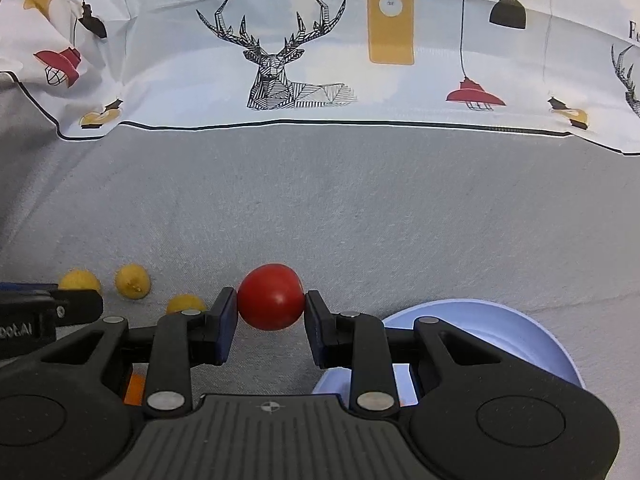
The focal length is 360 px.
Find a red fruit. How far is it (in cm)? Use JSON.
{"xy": [270, 296], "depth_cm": 13.2}
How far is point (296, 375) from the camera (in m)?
0.210
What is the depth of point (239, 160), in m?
0.333
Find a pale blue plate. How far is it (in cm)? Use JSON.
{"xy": [512, 343], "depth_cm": 18.6}
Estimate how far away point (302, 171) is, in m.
0.316
